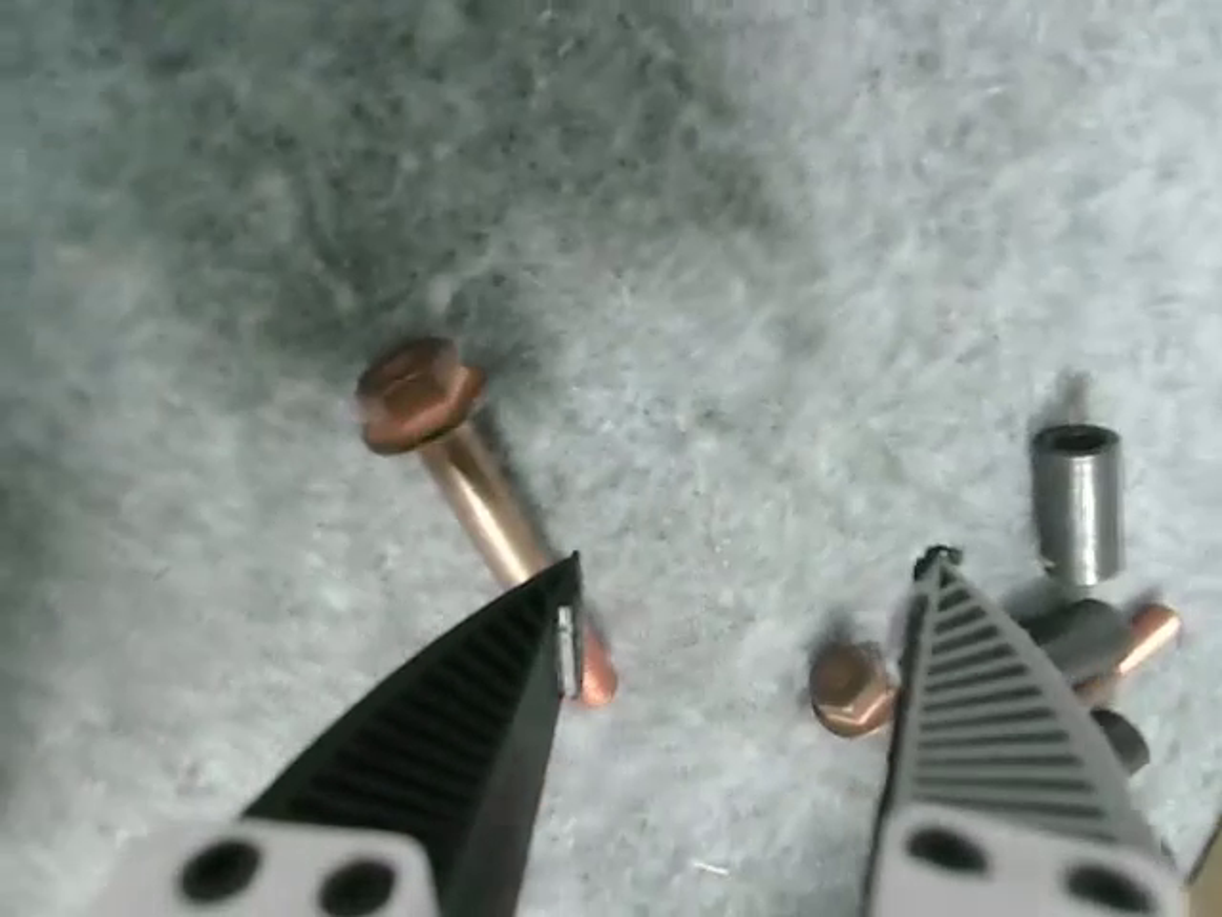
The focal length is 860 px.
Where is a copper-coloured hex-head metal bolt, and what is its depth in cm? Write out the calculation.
Pixel: (850, 682)
Edges: (852, 642), (852, 736)
Span in pixels = 736 − 642 = 94 px
Physical span ≈ 1.9 cm
Distance = focal length × physical span ÷ span in pixels = 860 × 1.9 ÷ 94 = 17.4 cm
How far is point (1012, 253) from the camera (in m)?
0.19
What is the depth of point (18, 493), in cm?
11.6
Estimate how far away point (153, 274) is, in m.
0.12
